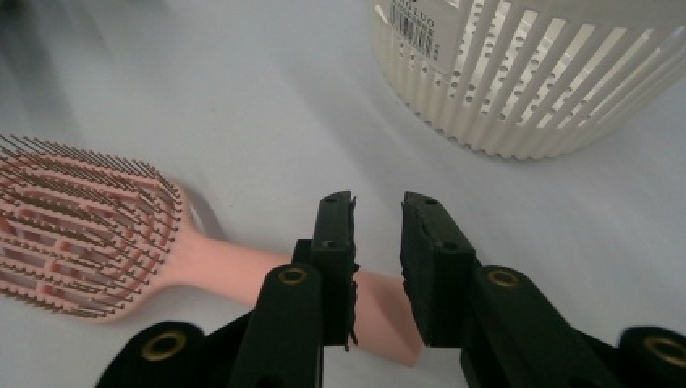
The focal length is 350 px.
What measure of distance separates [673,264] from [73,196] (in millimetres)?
275

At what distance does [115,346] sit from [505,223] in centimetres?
18.3

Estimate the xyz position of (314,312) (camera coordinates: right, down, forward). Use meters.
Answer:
(-0.005, 0.020, 0.060)

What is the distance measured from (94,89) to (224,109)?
0.09 m

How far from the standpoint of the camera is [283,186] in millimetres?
178

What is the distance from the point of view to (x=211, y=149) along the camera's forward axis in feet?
0.62

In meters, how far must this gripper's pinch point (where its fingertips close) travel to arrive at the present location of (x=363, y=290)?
0.03

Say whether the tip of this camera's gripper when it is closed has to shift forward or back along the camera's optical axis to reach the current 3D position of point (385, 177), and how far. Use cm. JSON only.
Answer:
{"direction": "forward", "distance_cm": 6.3}

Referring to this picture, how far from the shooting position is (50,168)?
0.17m

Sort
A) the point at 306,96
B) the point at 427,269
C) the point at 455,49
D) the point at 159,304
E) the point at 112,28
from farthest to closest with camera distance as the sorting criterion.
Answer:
the point at 112,28 > the point at 306,96 > the point at 159,304 > the point at 455,49 > the point at 427,269

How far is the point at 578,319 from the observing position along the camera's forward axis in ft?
0.47

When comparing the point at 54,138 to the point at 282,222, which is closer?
the point at 282,222

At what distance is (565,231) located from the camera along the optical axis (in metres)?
0.16

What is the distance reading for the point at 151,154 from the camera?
0.19 meters

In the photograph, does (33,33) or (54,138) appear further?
(33,33)

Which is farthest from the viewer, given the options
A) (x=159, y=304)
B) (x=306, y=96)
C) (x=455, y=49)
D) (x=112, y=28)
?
(x=112, y=28)

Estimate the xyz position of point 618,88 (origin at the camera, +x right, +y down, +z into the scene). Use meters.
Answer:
(0.097, -0.037, 0.122)

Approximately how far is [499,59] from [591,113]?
49mm

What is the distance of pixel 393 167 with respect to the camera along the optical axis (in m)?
0.18

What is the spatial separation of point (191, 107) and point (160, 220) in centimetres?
7.8

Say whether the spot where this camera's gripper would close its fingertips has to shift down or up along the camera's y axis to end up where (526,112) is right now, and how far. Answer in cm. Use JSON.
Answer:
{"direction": "up", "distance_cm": 3.9}

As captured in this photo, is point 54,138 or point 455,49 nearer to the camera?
point 455,49

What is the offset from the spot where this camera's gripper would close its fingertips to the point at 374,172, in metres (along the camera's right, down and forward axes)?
(0.007, -0.017, 0.065)

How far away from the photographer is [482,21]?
0.11 meters

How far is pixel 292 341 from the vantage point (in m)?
0.05

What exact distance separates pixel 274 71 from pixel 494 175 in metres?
0.14

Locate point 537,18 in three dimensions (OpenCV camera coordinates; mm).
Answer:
(57, -51, 101)
